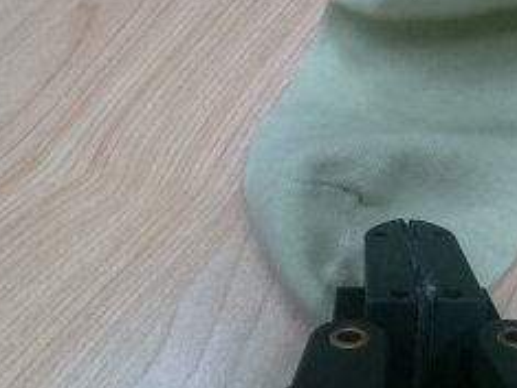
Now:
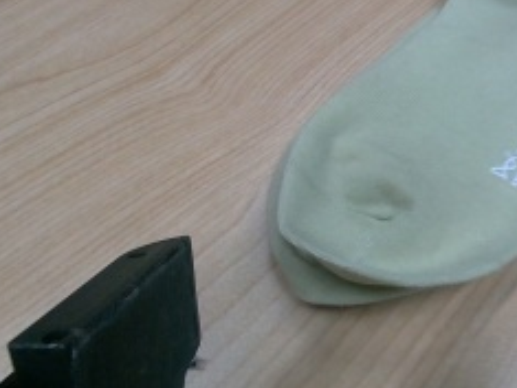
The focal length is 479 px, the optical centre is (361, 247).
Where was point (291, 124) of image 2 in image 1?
[209, 199]
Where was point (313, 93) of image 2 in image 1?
[233, 148]
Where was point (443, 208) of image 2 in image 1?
hidden
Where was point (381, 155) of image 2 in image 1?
[332, 220]
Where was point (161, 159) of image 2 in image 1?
[50, 286]
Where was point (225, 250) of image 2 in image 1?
out of view
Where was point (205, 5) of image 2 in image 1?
[85, 52]
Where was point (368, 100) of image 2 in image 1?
[304, 143]
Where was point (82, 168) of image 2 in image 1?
out of view
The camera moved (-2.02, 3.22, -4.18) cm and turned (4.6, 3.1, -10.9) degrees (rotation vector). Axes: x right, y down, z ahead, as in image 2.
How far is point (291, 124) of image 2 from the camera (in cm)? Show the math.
Same point in image 1: (209, 199)
Lens distortion: small
Corrected for the turn = (209, 199) rotated by (-4.6, -3.1, 10.9) degrees = (190, 206)
Parallax in x = 190 - 291 = -101 px
Pixels from centre = 190 - 361 = -171 px
Depth = (focal length · move right - pixels from centre · move ahead) / parallax = (479 · (-2.02) - (-171) · (-4.18)) / (-101) = (-967.58 - 714.78) / (-101) = -1682.36 / (-101) = 16.7 cm
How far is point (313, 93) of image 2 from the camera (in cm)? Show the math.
Same point in image 1: (233, 148)
Lens distortion: small
Corrected for the turn = (233, 148) rotated by (-4.6, -3.1, 10.9) degrees = (225, 161)
Parallax in x = 225 - 313 = -88 px
Pixels from centre = 225 - 361 = -136 px
Depth = (focal length · move right - pixels from centre · move ahead) / parallax = (479 · (-2.02) - (-136) · (-4.18)) / (-88) = (-967.58 - 568.48) / (-88) = -1536.06 / (-88) = 17.5 cm
